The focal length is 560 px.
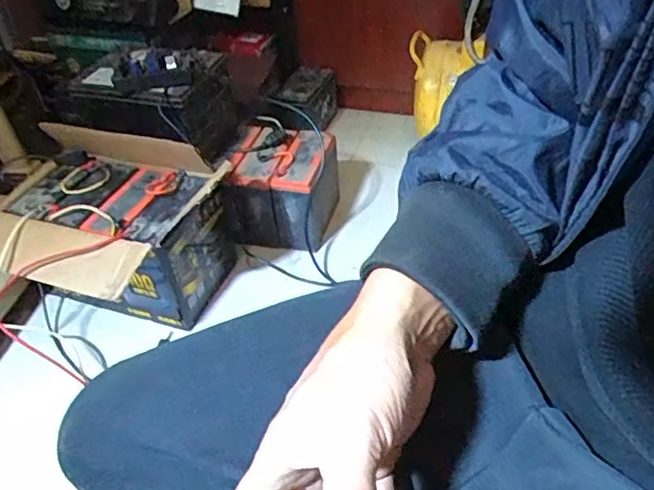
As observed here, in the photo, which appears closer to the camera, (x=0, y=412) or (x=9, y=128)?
(x=0, y=412)

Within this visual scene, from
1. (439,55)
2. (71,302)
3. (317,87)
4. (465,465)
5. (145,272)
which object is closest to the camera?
(465,465)

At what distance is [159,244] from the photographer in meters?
0.833

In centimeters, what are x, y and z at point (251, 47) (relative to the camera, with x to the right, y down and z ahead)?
(-17.6, -45.9, 130.3)

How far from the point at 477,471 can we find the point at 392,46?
1271 mm

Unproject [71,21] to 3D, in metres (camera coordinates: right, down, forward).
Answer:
(-0.494, -0.433, 1.084)

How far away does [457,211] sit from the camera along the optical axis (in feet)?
1.042

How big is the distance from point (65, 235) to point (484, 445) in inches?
28.70

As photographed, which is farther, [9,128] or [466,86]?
[9,128]

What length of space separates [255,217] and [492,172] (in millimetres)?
771

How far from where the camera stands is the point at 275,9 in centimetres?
130.0

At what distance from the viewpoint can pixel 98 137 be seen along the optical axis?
92.8 centimetres

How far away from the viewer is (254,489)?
0.941 ft

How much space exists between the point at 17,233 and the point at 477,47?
0.868 metres

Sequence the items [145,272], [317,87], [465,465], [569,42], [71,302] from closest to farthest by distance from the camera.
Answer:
1. [569,42]
2. [465,465]
3. [145,272]
4. [71,302]
5. [317,87]

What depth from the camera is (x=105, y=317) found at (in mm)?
972

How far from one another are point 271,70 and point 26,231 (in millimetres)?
653

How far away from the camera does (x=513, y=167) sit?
0.322 m

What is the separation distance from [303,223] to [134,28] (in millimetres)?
507

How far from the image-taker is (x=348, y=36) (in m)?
1.344

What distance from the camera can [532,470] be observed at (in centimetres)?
30.4

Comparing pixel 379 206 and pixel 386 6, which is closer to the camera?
pixel 379 206

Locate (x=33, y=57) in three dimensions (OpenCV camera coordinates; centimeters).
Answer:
(-64.5, -41.3, 123.0)
